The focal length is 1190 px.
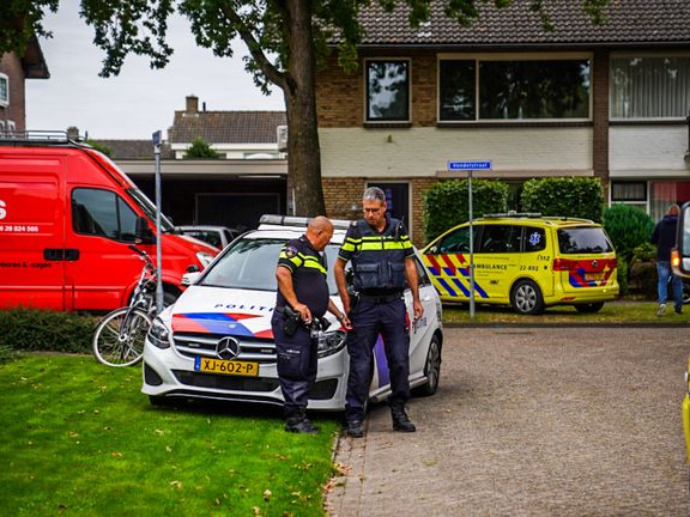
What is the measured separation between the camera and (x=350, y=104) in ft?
97.2

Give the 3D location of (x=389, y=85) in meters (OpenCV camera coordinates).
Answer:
(1.13, -4.35, 29.87)

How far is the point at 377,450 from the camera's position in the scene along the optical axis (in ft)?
29.7

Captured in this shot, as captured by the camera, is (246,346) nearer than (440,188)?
Yes

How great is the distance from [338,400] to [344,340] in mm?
502

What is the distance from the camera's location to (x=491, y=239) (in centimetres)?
2236

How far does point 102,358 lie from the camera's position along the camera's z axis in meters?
13.1

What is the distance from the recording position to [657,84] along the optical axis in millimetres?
30153

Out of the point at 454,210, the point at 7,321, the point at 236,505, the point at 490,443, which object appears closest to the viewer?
the point at 236,505

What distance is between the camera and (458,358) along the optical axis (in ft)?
50.1

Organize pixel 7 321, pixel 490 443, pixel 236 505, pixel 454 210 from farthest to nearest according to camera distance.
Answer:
pixel 454 210, pixel 7 321, pixel 490 443, pixel 236 505

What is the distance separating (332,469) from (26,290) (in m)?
9.34

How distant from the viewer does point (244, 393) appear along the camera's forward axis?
9.77m

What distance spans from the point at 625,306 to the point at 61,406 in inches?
613

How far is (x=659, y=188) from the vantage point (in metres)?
30.2

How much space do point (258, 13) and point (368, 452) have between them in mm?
17324

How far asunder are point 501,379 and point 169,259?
17.5 ft

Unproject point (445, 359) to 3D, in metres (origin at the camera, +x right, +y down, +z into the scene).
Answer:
(1.27, 1.29, 15.10)

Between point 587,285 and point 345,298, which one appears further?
point 587,285

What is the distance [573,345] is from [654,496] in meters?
9.72

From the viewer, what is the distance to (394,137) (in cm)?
2970

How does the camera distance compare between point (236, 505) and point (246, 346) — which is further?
point (246, 346)

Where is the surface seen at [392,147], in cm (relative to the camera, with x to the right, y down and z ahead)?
(118, -277, 2970)
